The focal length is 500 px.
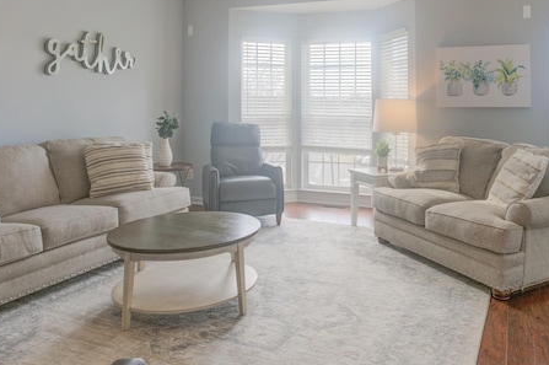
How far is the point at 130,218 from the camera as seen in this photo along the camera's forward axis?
3.79 metres

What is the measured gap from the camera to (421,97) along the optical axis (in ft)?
17.4

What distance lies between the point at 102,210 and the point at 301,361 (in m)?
1.93

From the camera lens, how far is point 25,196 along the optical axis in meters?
3.66

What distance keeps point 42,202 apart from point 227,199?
1766 millimetres

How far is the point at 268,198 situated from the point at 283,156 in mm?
1558

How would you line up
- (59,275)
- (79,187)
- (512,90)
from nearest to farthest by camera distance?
(59,275), (79,187), (512,90)

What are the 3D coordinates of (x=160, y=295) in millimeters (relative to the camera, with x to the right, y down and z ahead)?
(-656, 645, 2856)

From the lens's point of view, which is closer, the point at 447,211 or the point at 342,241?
the point at 447,211

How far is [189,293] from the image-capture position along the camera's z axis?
9.45 ft

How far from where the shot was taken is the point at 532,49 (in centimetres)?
488

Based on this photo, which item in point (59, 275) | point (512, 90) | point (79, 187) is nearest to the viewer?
point (59, 275)

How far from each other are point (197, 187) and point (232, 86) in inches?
53.2

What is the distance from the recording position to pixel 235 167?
5505 mm

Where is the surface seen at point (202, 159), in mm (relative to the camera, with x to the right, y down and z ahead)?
(-917, -297, 6247)

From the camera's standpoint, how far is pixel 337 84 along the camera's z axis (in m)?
6.40

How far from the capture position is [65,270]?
3279mm

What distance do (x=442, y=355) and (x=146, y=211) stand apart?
2.45m

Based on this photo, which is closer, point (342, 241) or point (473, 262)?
point (473, 262)

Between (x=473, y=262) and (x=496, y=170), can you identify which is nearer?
(x=473, y=262)

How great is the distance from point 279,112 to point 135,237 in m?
3.97

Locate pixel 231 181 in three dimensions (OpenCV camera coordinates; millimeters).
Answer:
(-439, -15, 5045)

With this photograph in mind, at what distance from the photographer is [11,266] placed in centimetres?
288
